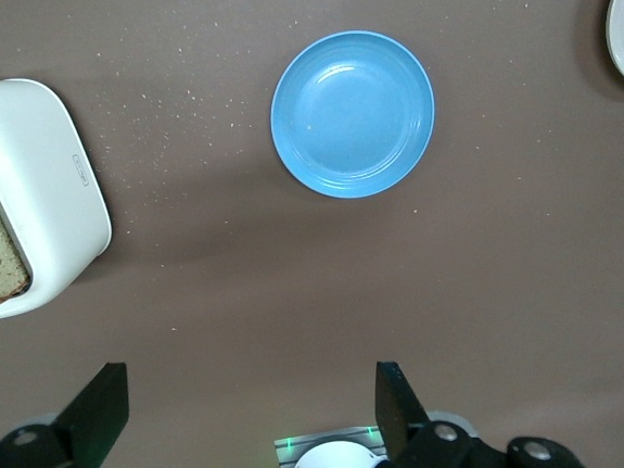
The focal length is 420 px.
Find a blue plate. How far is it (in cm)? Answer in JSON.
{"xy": [353, 104], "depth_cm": 51.6}
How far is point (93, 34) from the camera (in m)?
0.483
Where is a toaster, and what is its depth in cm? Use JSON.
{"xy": [8, 128], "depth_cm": 37.9}
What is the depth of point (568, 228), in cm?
59.4
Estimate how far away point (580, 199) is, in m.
0.581
